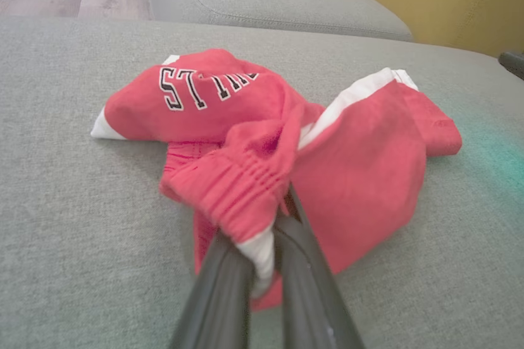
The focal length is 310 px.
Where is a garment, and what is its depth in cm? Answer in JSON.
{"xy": [243, 171], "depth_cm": 9.0}
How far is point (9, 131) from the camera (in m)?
0.18
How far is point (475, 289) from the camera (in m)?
0.18
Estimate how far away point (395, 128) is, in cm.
18.9
